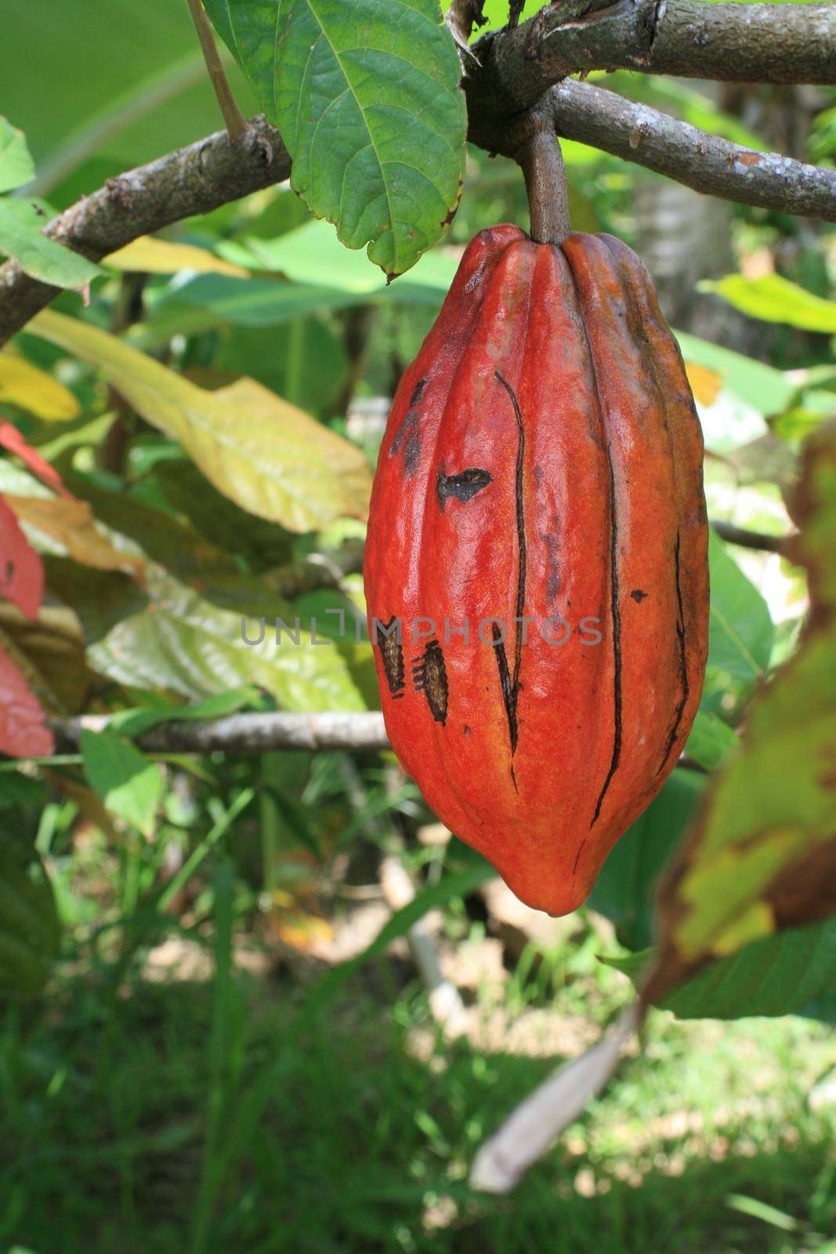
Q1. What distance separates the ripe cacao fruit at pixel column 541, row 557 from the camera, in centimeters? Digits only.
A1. 40.4

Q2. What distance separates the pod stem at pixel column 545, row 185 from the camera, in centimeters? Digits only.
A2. 43.5

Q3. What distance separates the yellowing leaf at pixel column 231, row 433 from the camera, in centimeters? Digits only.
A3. 70.6

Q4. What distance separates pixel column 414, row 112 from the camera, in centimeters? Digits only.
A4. 41.1

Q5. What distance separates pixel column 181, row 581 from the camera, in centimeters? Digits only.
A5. 75.2

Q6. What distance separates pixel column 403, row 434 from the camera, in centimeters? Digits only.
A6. 42.7

